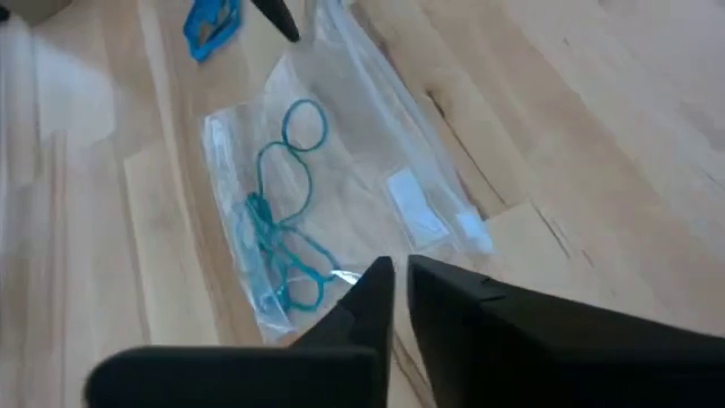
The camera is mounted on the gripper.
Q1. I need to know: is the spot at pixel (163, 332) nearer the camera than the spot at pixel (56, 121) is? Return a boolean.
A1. True

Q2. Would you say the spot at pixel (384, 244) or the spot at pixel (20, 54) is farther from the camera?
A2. The spot at pixel (20, 54).

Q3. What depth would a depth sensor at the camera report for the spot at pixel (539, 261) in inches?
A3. 7.5in.

